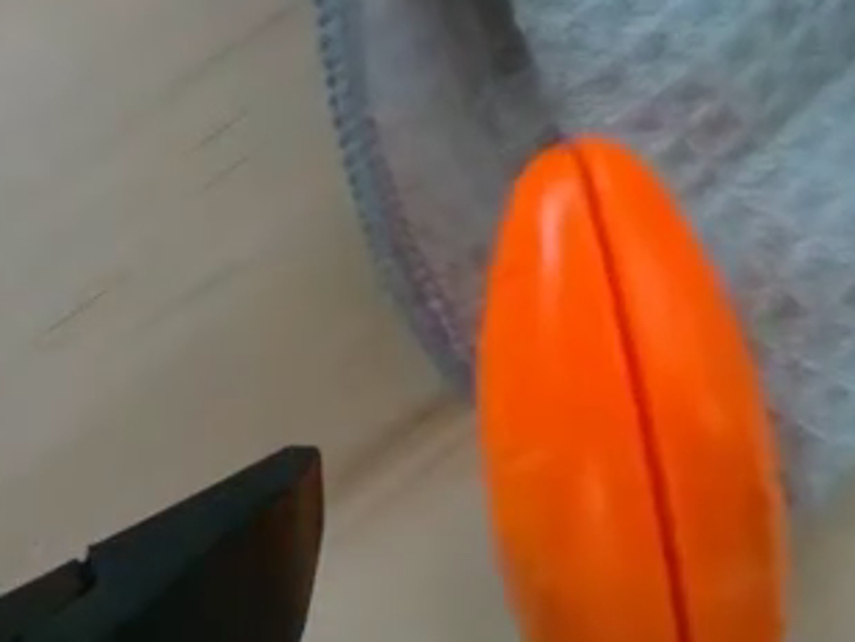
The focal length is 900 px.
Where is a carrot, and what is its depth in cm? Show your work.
Location: (629, 488)
Endpoints: (491, 505), (775, 457)
Span in pixels = √((775 − 491)² + (505 − 457)²) = 288 px
Actual span ≈ 3.7 cm
Distance from the camera = focal length × actual span / span in pixels = 900 × 3.7 / 288 = 11.6 cm
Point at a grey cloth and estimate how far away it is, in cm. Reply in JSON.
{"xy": [792, 73], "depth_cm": 12.1}
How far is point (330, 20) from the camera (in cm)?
12.1
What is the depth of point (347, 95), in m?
0.12
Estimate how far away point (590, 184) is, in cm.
11.0
